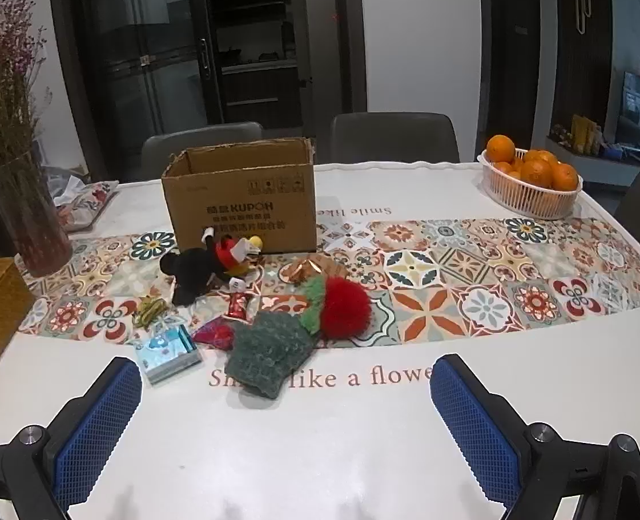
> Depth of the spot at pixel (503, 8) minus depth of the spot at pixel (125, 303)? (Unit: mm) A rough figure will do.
1895 mm
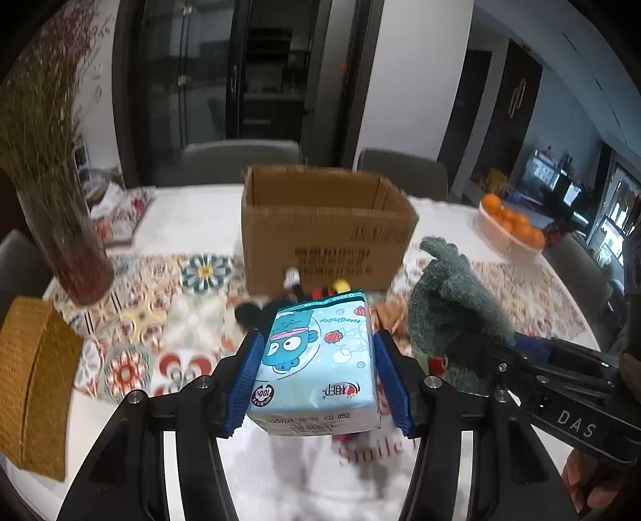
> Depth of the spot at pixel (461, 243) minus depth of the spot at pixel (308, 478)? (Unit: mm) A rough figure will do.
375 mm
